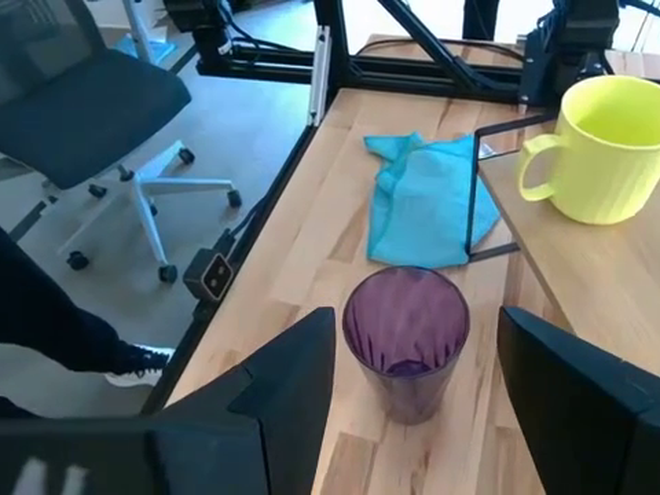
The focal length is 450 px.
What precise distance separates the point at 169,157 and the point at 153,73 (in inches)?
21.07

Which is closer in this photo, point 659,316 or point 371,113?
point 659,316

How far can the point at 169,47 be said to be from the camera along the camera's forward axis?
3.002 m

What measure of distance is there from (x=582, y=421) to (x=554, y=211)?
1.134 feet

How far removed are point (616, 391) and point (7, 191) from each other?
8.692 ft

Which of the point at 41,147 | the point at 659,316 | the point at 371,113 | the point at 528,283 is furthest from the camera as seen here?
the point at 41,147

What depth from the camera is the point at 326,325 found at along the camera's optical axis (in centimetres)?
9.5

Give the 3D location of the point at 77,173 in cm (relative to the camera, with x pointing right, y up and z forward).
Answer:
(-72.6, 21.3, 137.7)

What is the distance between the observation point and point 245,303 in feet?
1.791

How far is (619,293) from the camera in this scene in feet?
1.023

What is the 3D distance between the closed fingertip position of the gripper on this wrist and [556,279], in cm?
27.0

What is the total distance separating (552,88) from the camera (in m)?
0.647

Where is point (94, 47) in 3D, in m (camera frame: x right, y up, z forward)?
(-0.838, 0.717, 1.692)

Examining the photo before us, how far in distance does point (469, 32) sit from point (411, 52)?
0.265 m

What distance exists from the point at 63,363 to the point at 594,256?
4.555 ft

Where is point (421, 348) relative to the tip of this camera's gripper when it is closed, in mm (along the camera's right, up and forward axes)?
(63, -76, 304)

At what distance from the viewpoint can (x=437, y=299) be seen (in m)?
0.336

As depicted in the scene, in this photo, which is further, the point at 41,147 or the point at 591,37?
the point at 41,147

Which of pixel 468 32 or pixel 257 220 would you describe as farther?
pixel 468 32

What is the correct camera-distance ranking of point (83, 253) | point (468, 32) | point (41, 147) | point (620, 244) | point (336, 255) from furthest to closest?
1. point (83, 253)
2. point (41, 147)
3. point (468, 32)
4. point (336, 255)
5. point (620, 244)

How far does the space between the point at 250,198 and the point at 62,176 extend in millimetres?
730

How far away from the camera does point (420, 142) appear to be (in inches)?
24.88

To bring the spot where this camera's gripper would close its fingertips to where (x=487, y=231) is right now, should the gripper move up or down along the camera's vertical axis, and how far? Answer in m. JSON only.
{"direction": "up", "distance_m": 0.039}

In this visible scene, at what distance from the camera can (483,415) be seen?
1.370 feet

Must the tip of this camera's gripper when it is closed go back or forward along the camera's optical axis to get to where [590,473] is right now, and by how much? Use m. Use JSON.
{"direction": "back", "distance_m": 0.043}

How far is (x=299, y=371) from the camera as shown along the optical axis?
0.074m

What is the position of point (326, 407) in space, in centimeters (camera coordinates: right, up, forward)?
(0.0, -3.4, 9.4)
